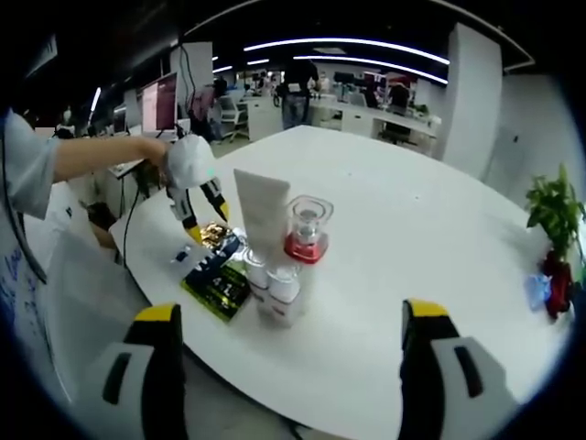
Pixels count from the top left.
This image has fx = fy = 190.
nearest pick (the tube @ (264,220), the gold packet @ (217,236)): tube
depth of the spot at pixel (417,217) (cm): 41
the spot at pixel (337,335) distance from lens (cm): 22
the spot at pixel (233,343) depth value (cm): 21
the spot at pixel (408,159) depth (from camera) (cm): 74
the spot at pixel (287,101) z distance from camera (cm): 213
